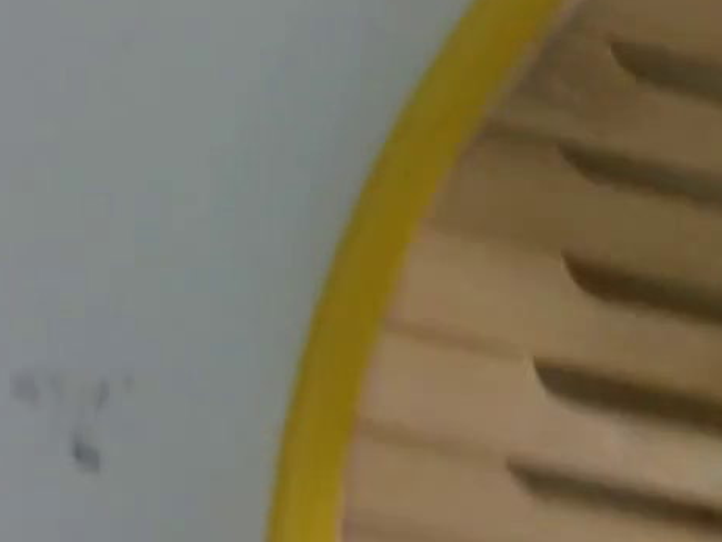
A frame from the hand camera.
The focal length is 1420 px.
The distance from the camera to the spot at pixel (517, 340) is 0.173 m.
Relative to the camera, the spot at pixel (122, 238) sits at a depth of 0.208 m.
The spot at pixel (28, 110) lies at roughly 0.209 m from the camera.
